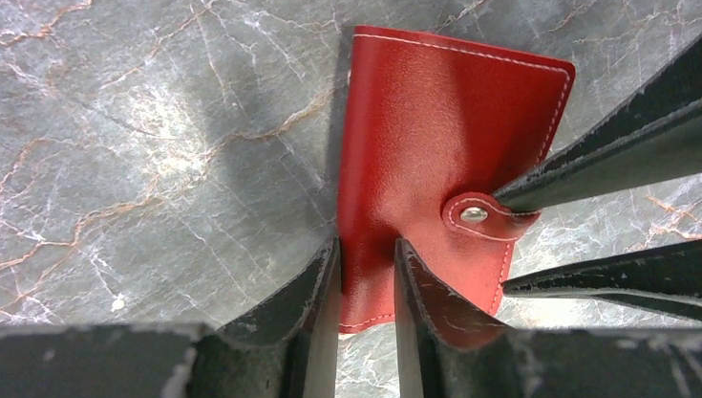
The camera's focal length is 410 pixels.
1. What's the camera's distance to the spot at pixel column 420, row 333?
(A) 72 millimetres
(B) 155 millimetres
(A) 72 millimetres
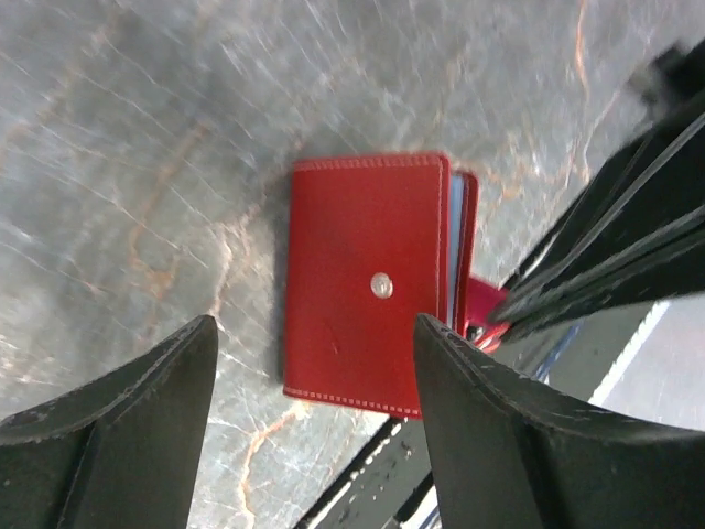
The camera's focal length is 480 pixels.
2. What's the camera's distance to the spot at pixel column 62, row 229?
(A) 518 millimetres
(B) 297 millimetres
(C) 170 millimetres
(C) 170 millimetres
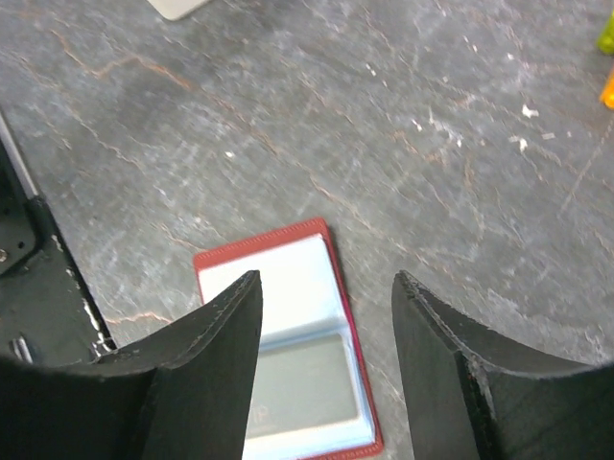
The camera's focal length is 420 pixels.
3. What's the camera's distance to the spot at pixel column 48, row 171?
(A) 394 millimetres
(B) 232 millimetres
(A) 394 millimetres
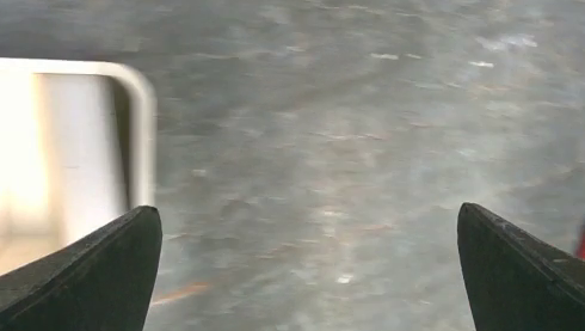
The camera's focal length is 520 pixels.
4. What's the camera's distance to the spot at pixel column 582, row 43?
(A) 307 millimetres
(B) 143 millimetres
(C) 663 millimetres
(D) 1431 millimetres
(A) 307 millimetres
